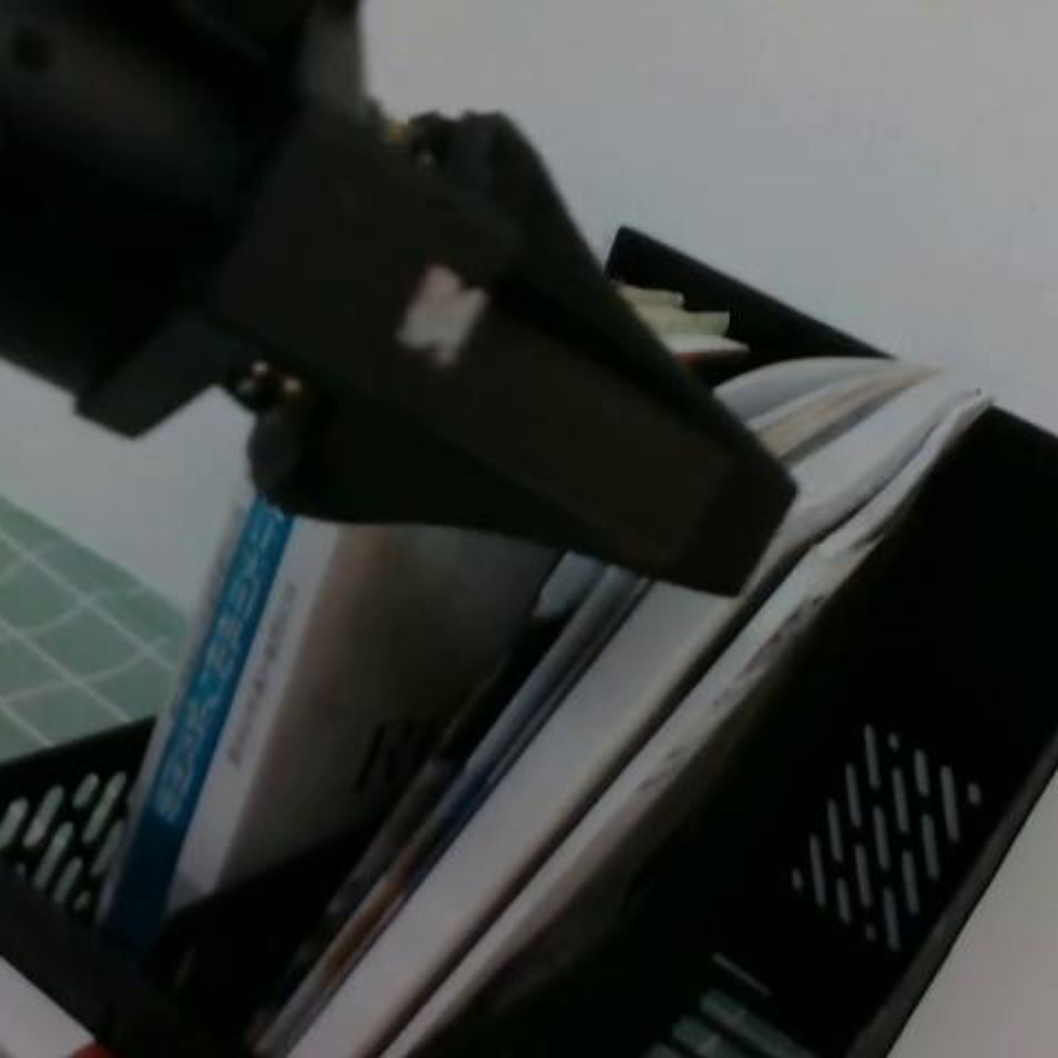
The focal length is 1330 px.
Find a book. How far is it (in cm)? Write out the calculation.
Location: (679, 629)
Opposite edges: (582, 680), (646, 737)
Size in the image = √((646 - 582)² + (737 - 680)²) = 86 px
True size ≈ 1.8 cm
Depth = focal length × true size / size in the image = 1330 × 1.8 / 86 = 27.8 cm
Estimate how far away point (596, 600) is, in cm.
28.2
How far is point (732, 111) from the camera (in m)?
0.50
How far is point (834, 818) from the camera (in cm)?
51.2
